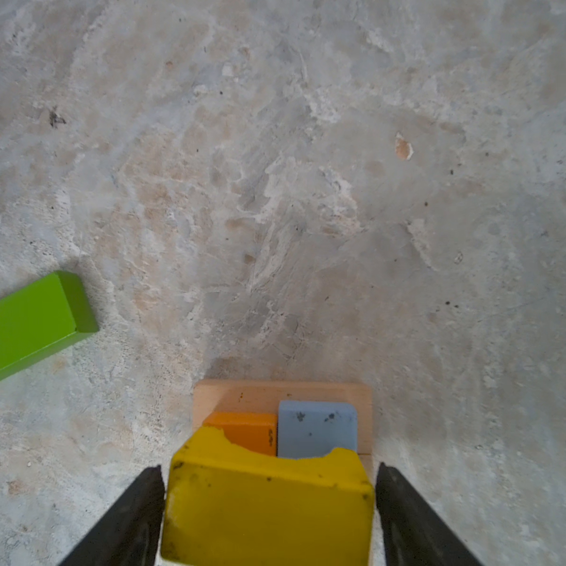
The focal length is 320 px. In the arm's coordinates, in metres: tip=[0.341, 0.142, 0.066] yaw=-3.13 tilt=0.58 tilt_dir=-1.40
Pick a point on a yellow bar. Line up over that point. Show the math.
Yellow bar: at (269, 510)
Spot straight below the gripper: (265, 485)
Gap right in the picture: about 0.003 m
Gap up in the picture: about 0.002 m
Picture right, in the arm's axes = (cos(yaw), sin(yaw)) = (cos(-3.13), sin(-3.13)) = (-1.000, -0.012)
Picture up, in the arm's axes = (-sin(yaw), cos(yaw)) = (0.012, -1.000)
Move = gap right * picture right + gap up * picture up = 0.003 * (-1.000, -0.012) + 0.002 * (0.012, -1.000) = (-0.003, -0.002) m
Target = tip + move = (0.341, 0.142) + (-0.003, -0.002) = (0.338, 0.140) m
Length of the move = sqrt((-0.003)^2 + (-0.002)^2) = 0.004 m
Lined up already (within 0.02 m)? 0.004 < 0.02, so yes
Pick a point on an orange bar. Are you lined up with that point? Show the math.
Orange bar: at (243, 430)
Spot straight below the gripper: (265, 485)
Gap right in the picture: about -0.011 m
Gap up in the picture: about 0.009 m
Picture right, in the arm's axes = (cos(yaw), sin(yaw)) = (cos(-3.13), sin(-3.13)) = (-1.000, -0.012)
Picture up, in the arm's axes = (-sin(yaw), cos(yaw)) = (0.012, -1.000)
Move = gap right * picture right + gap up * picture up = -0.011 * (-1.000, -0.012) + 0.009 * (0.012, -1.000) = (0.011, -0.009) m
Target = tip + move = (0.341, 0.142) + (0.011, -0.009) = (0.352, 0.133) m
Length of the move = sqrt(0.011^2 + (-0.009)^2) = 0.014 m
Lined up (within 0.02 m)? 0.014 < 0.02, so yes
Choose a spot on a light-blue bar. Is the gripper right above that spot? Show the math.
Light-blue bar: at (316, 428)
Spot straight below the gripper: (265, 485)
Gap right in the picture: about 0.017 m
Gap up in the picture: about 0.010 m
Picture right, in the arm's axes = (cos(yaw), sin(yaw)) = (cos(-3.13), sin(-3.13)) = (-1.000, -0.012)
Picture up, in the arm's axes = (-sin(yaw), cos(yaw)) = (0.012, -1.000)
Move = gap right * picture right + gap up * picture up = 0.017 * (-1.000, -0.012) + 0.010 * (0.012, -1.000) = (-0.017, -0.010) m
Target = tip + move = (0.341, 0.142) + (-0.017, -0.010) = (0.324, 0.132) m
Length of the move = sqrt((-0.017)^2 + (-0.010)^2) = 0.01972 m
Lined up (within 0.02 m)? 0.01972 < 0.02, so yes
